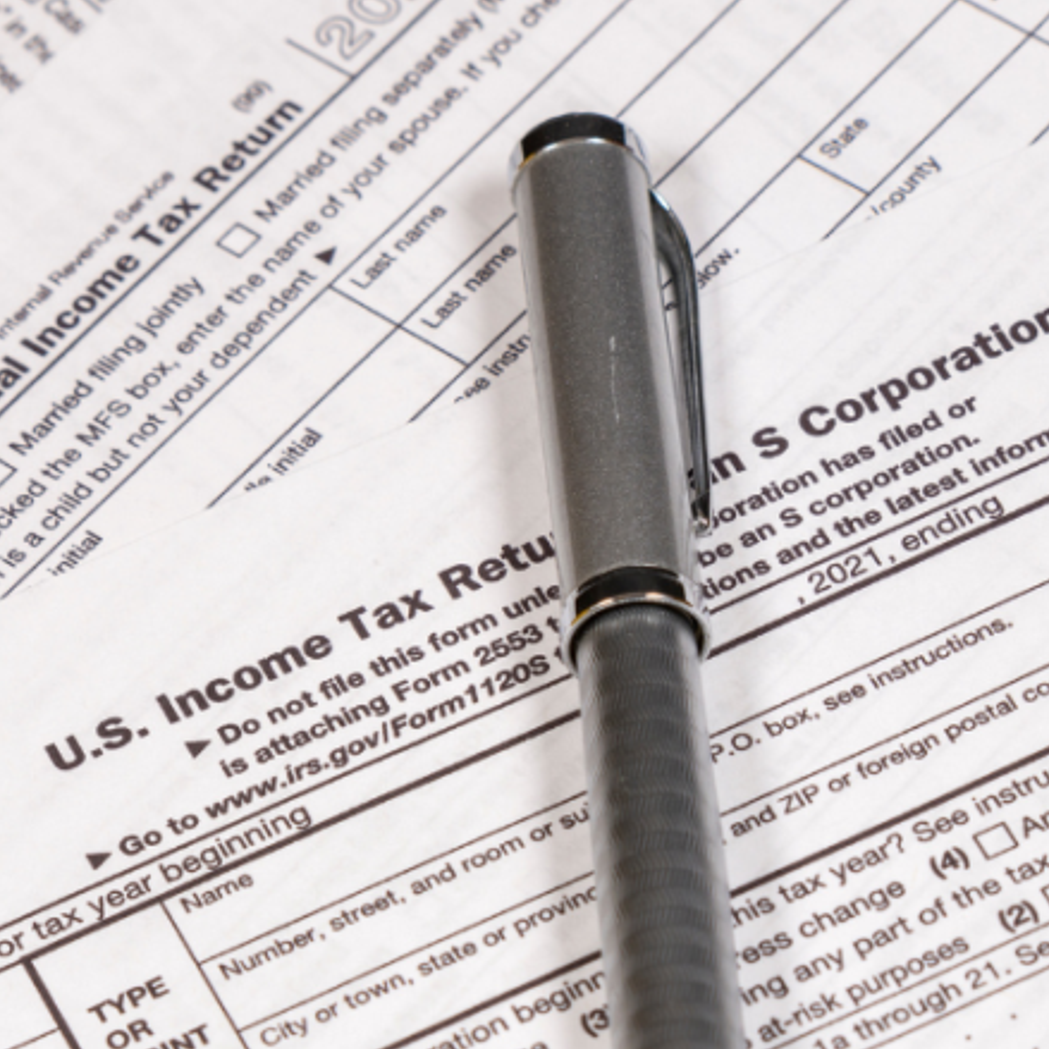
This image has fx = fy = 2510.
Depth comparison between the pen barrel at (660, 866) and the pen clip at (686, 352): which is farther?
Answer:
pen clip
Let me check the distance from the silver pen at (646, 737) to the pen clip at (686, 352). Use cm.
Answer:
5.0
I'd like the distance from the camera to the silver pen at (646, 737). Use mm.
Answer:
227
